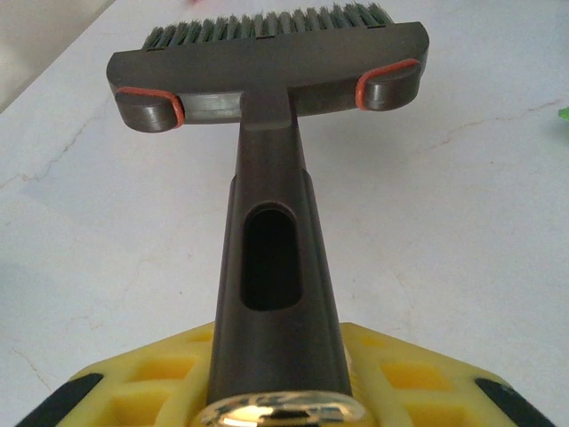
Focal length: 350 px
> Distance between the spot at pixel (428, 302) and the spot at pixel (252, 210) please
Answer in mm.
~146 millimeters.
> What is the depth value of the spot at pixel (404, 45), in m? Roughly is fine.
~0.14 meters.
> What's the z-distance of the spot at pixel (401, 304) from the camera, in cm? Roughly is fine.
~19 centimeters.
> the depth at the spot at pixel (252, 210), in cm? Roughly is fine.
~8 centimeters.
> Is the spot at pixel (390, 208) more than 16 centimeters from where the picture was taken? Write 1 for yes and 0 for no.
1
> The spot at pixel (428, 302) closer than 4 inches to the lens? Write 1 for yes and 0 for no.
0
